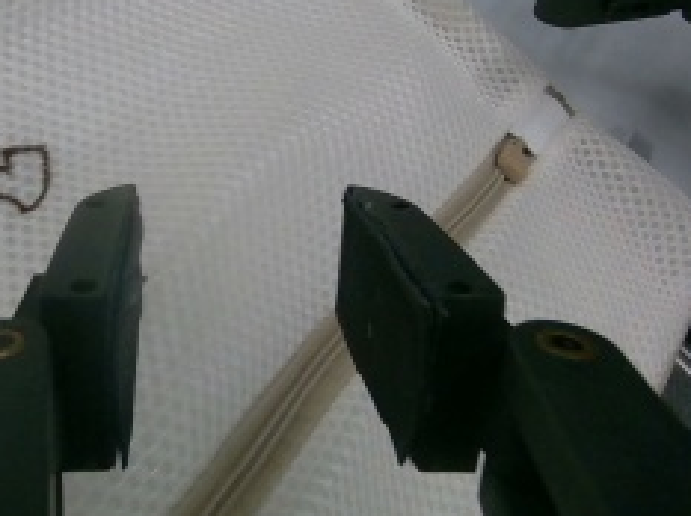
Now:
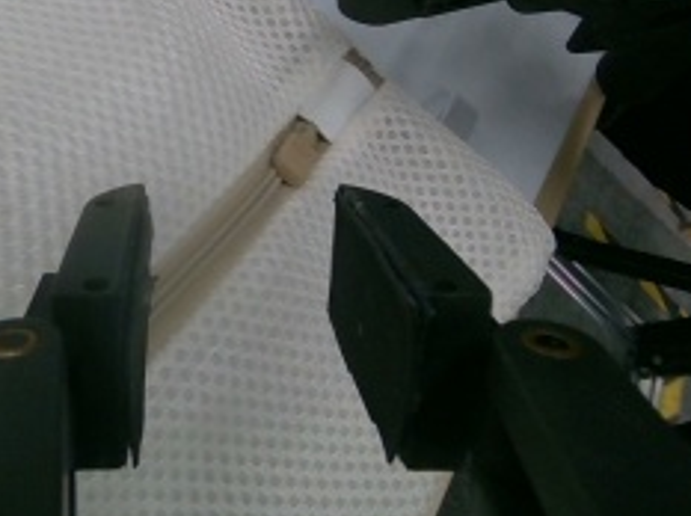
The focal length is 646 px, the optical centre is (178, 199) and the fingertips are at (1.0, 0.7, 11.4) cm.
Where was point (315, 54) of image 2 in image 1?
[522, 86]
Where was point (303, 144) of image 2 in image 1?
[517, 153]
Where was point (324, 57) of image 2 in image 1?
[529, 89]
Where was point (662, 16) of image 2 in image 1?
out of view
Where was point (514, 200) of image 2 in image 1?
out of view
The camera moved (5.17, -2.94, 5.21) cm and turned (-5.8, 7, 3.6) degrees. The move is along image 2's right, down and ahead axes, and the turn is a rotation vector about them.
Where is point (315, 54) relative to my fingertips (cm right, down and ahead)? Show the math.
Same point in image 1: (522, 86)
Lens distortion: small
Corrected for the turn = (522, 86) rotated by (5.8, -7, -3.6) degrees = (424, 7)
Shift in x = 424 − 315 = 109 px
Pixels from centre = 424 − 178 = 246 px
Depth = (focal length × move right − pixels from centre × move ahead) / shift = (646 × 5.17 − 246 × 5.21) / 109 = (3339.82 − 1281.66) / 109 = 2058.16 / 109 = 18.9 cm
Right of the camera = (x − centre x) × depth / focal length = (315 − 178) × 18.9 / 646 = 4.0 cm
Down from the camera = (y − centre y) × depth / focal length = (54 − 199) × 18.9 / 646 = -4.2 cm
Offset = (right, down, depth) − fingertips = (4.0, -4.2, 18.9) − (1.0, 0.7, 11.4) = (3.0, -4.9, 7.5) cm
If I closed now, would that point be between the fingertips? no
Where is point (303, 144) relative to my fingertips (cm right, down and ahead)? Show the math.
Same point in image 1: (517, 153)
Lens distortion: small
Corrected for the turn = (517, 153) rotated by (5.8, -7, -3.6) degrees = (420, 73)
Shift in x = 420 − 303 = 117 px
Pixels from centre = 420 − 178 = 242 px
Depth = (focal length × move right − pixels from centre × move ahead) / shift = (646 × 5.17 − 242 × 5.21) / 117 = (3339.82 − 1260.82) / 117 = 2079 / 117 = 17.8 cm
Right of the camera = (x − centre x) × depth / focal length = (303 − 178) × 17.8 / 646 = 3.4 cm
Down from the camera = (y − centre y) × depth / focal length = (144 − 199) × 17.8 / 646 = -1.5 cm
Offset = (right, down, depth) − fingertips = (3.4, -1.5, 17.8) − (1.0, 0.7, 11.4) = (2.4, -2.2, 6.4) cm
If I closed now, would that point be between the fingertips? no
